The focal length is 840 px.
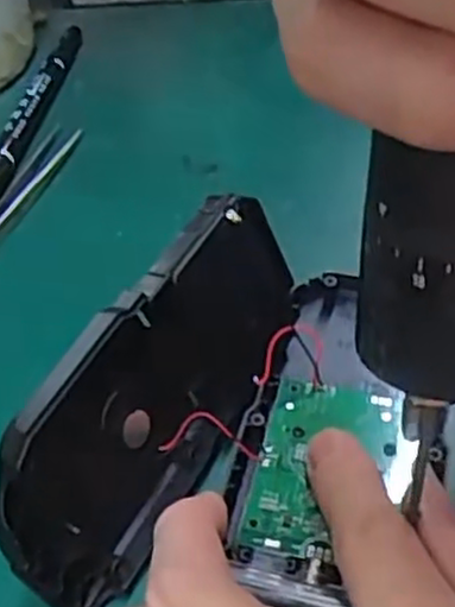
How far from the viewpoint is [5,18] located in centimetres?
35.2

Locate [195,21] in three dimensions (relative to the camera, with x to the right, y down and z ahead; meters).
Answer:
(-0.015, -0.130, 0.396)

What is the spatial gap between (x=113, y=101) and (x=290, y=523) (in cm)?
20.9

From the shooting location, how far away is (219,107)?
35.3 cm

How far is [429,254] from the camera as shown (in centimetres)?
14.0

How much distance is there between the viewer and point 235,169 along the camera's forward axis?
33.1 cm

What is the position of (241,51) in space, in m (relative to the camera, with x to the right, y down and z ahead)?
(0.006, -0.111, 0.377)

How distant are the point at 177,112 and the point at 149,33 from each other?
6.1cm

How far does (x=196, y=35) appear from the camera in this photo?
1.275ft

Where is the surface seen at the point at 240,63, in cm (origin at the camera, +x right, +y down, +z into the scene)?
(0.6, -10.4, 37.4)

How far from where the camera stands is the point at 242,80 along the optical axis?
0.366 metres

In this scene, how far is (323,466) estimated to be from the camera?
0.221 meters

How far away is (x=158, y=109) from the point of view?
354 mm

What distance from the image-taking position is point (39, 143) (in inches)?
13.22

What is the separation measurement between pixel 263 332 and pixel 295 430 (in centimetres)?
3.0

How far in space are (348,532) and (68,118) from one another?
22.4cm

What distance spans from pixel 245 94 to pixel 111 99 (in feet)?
0.186

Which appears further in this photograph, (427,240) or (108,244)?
(108,244)

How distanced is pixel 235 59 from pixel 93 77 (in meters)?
0.063
